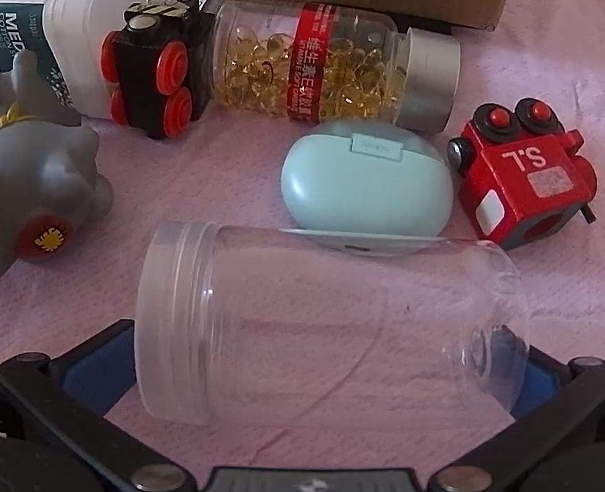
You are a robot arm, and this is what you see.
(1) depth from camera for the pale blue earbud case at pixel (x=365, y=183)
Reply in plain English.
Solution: The distance from the camera to the pale blue earbud case at pixel (x=365, y=183) is 6.5 inches.
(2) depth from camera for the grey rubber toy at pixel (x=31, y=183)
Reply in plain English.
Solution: The distance from the camera to the grey rubber toy at pixel (x=31, y=183) is 5.4 inches.
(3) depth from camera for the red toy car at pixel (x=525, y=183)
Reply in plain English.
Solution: The distance from the camera to the red toy car at pixel (x=525, y=183) is 6.3 inches.
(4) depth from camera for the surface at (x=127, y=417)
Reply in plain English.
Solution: The distance from the camera to the surface at (x=127, y=417) is 5.6 inches.
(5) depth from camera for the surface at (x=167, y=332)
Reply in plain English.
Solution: The distance from the camera to the surface at (x=167, y=332) is 4.2 inches.
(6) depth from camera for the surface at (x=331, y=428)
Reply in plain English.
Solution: The distance from the camera to the surface at (x=331, y=428) is 5.7 inches.
